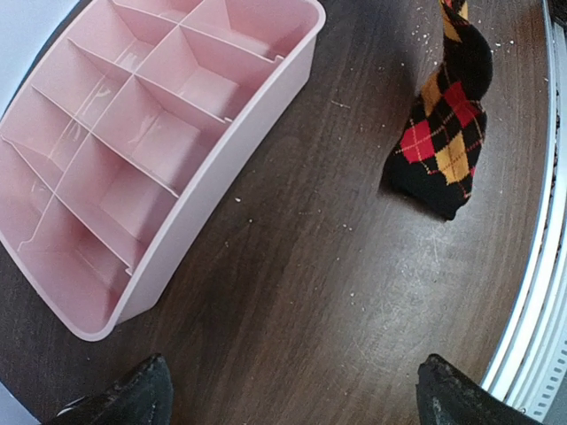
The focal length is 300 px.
To be level with the pink tray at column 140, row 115, the gripper must still advance 0.193 m.
The remaining forward travel before the fingers are even with the argyle sock at column 431, row 163 is 0.186 m.
Aligning the fingers with the pink tray, as seen in the wrist camera, takes a vertical move of 0.077 m up.
For the fingers to line up with the argyle sock at column 431, row 163, the hand should shift 0.125 m right.
